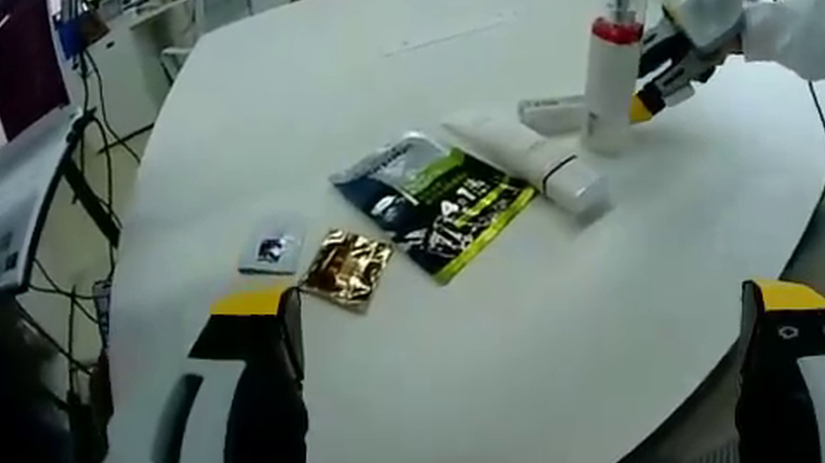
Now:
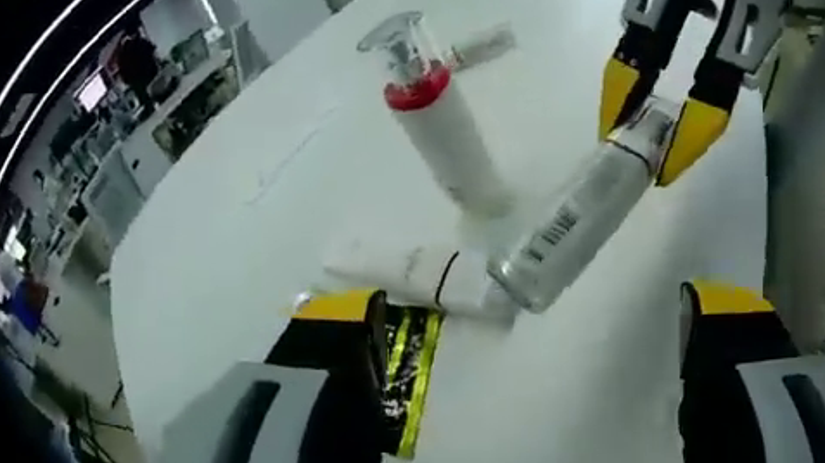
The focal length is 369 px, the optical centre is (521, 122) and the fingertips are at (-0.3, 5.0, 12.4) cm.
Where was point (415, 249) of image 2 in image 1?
[542, 140]
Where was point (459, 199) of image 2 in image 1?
[589, 125]
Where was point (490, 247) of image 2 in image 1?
[593, 171]
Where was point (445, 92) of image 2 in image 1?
[634, 45]
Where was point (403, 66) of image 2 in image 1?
[620, 11]
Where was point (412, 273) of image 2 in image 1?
[533, 152]
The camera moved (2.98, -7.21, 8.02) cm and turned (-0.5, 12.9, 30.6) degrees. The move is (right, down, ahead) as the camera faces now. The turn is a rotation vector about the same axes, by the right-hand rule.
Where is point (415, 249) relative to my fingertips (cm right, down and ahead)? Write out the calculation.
In image 1: (542, 140)
Lens distortion: too large to triangulate
Depth by eye ≈ 25.3 cm
Right of the camera ≈ -7.8 cm
Down from the camera ≈ 9.4 cm
Offset = (right, down, depth) - fingertips = (-7.8, 9.4, 25.3) - (-0.3, 5.0, 12.4) = (-7.5, 4.4, 12.9) cm
Between the fingers? no
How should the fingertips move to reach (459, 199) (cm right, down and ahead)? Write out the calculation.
In image 1: (589, 125)
Lens distortion: small
Without the rotation = (589, 125) rotated by (0.5, -12.9, -30.6) degrees = (500, 109)
Disparity in y = 109 - 199 = -90 px
Pixels from centre = 109 - 122 = -13 px
Depth = (focal length × move down - pixels from centre × move ahead) / disparity = (369 × (-7.21) - (-13) × 8.02) / (-90) = (-2660.49 - (-104.26)) / (-90) = -2556.23 / (-90) = 28.4 cm
Right of the camera ≈ -4.9 cm
Down from the camera ≈ 6.1 cm
Offset = (right, down, depth) - fingertips = (-4.9, 6.1, 28.4) - (-0.3, 5.0, 12.4) = (-4.6, 1.1, 16.0) cm
Between the fingers? no
